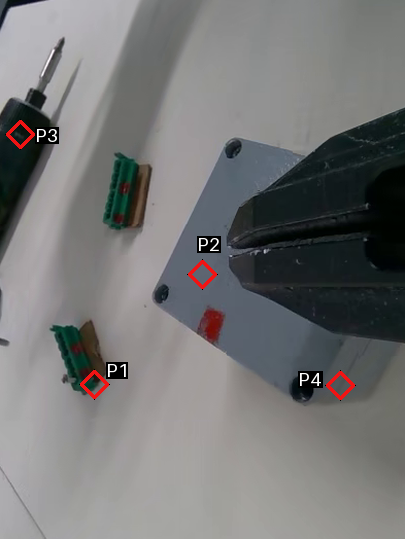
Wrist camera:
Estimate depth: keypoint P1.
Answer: ~235 mm.
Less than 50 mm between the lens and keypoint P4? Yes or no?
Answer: No.
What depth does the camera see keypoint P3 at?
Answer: ~337 mm.
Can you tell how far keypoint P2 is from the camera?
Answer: ~145 mm.
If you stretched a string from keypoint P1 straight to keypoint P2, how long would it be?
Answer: ~129 mm.
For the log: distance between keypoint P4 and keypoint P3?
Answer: ~324 mm.
